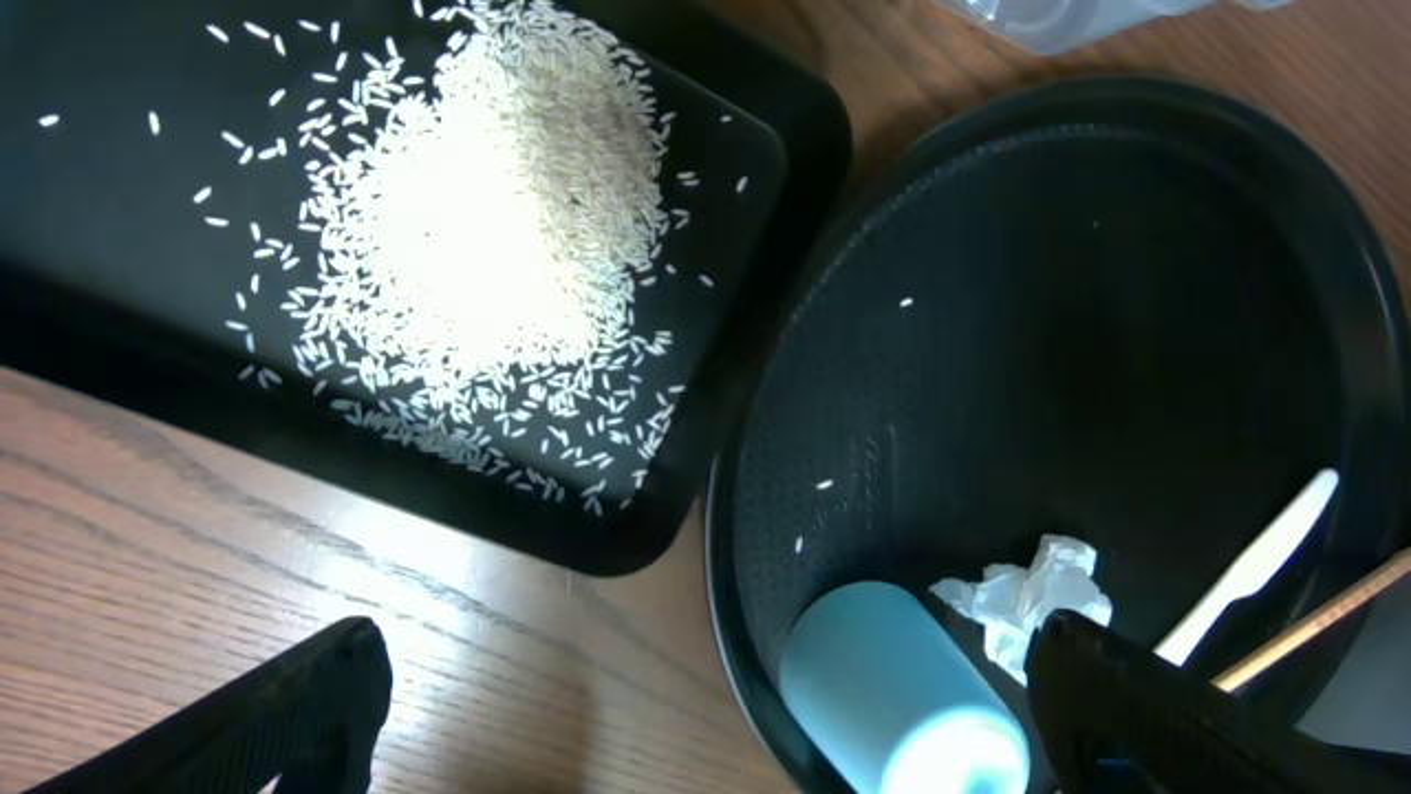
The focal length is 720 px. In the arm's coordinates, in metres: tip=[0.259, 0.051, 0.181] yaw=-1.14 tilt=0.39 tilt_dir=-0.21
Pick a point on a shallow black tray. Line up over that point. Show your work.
Shallow black tray: at (124, 276)
Where the gripper would land: (589, 416)
Error right in the picture ≈ -0.152 m
Error up in the picture ≈ 0.051 m
Picture right, in the arm's axes = (cos(yaw), sin(yaw)) = (cos(-1.14), sin(-1.14)) = (0.418, -0.909)
Picture up, in the arm's axes = (-sin(yaw), cos(yaw)) = (0.909, 0.418)
Move = error right · picture right + error up · picture up = -0.152 · (0.418, -0.909) + 0.051 · (0.909, 0.418) = (-0.017, 0.159) m
Goal = tip + move = (0.259, 0.051) + (-0.017, 0.159) = (0.242, 0.210) m
Distance to move = √((-0.017)² + 0.159²) = 0.160 m
Lined up already (within 0.02 m)? 0.160 ≥ 0.02, so no
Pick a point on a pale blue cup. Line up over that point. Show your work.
Pale blue cup: at (894, 704)
Where the gripper would land: (589, 416)
Error right in the picture ≈ 0.100 m
Error up in the picture ≈ -0.096 m
Picture right, in the arm's axes = (cos(yaw), sin(yaw)) = (cos(-1.14), sin(-1.14)) = (0.418, -0.909)
Picture up, in the arm's axes = (-sin(yaw), cos(yaw)) = (0.909, 0.418)
Move = error right · picture right + error up · picture up = 0.100 · (0.418, -0.909) + (-0.096) · (0.909, 0.418) = (-0.045, -0.131) m
Goal = tip + move = (0.259, 0.051) + (-0.045, -0.131) = (0.214, -0.080) m
Distance to move = √((-0.045)² + (-0.131)²) = 0.139 m
Lined up already (within 0.02 m)? 0.139 ≥ 0.02, so no
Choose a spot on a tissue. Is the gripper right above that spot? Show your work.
Tissue: at (1021, 594)
Where the gripper would land: (589, 416)
Error right in the picture ≈ 0.186 m
Error up in the picture ≈ -0.082 m
Picture right, in the arm's axes = (cos(yaw), sin(yaw)) = (cos(-1.14), sin(-1.14)) = (0.418, -0.909)
Picture up, in the arm's axes = (-sin(yaw), cos(yaw)) = (0.909, 0.418)
Move = error right · picture right + error up · picture up = 0.186 · (0.418, -0.909) + (-0.082) · (0.909, 0.418) = (0.003, -0.203) m
Goal = tip + move = (0.259, 0.051) + (0.003, -0.203) = (0.262, -0.152) m
Distance to move = √(0.003² + (-0.203)²) = 0.203 m
Lined up (within 0.02 m)? 0.203 ≥ 0.02, so no
